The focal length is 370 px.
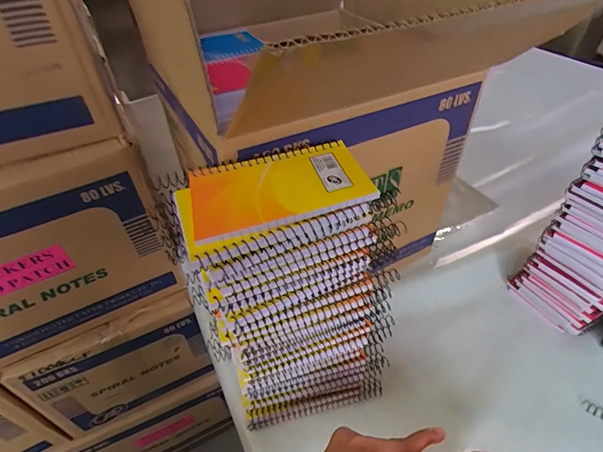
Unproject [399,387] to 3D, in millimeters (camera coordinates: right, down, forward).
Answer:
(115, 189, 433)

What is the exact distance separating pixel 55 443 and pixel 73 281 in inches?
18.05

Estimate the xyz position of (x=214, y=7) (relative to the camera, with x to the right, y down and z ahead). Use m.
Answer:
(-0.110, -0.275, 0.465)

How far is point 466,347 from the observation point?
46.1 cm

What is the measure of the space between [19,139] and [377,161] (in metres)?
0.39

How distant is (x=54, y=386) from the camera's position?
637 millimetres

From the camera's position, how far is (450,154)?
450 millimetres

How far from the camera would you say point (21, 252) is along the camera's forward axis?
46.8 cm

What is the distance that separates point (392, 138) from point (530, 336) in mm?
317

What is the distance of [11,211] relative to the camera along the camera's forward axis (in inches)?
16.96

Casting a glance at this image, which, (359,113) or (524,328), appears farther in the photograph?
(524,328)

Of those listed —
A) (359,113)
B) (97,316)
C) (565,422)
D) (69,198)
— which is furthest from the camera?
(97,316)

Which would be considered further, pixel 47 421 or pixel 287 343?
pixel 47 421

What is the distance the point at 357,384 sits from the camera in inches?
16.21

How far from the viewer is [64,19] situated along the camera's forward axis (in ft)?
1.15

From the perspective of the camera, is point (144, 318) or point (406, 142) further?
point (144, 318)

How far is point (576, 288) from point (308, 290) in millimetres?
358

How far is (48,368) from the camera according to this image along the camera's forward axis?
603 mm

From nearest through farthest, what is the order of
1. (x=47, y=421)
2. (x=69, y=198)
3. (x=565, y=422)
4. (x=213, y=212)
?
(x=213, y=212), (x=565, y=422), (x=69, y=198), (x=47, y=421)

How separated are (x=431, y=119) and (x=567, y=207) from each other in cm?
19.7

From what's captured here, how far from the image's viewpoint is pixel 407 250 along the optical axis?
539mm

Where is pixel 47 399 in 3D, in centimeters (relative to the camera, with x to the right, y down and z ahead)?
(-44.7, 30.6, 65.0)

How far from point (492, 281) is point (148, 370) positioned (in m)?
0.64
